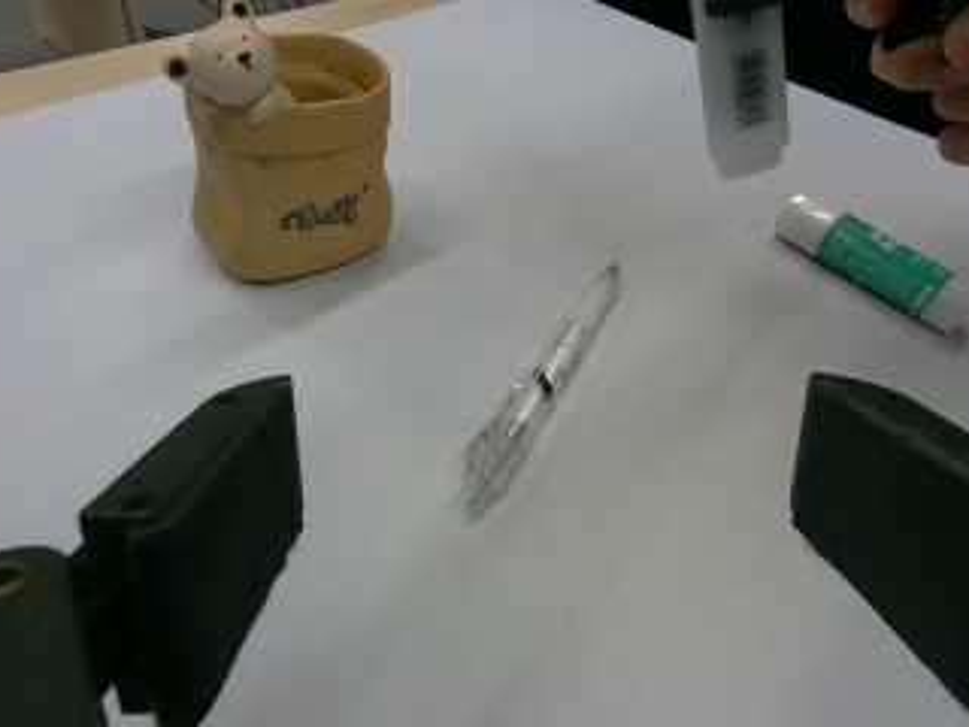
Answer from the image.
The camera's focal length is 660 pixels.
Prompt: Sanity check: how long is the glue stick at [828, 234] really?
Response: 9.4 cm

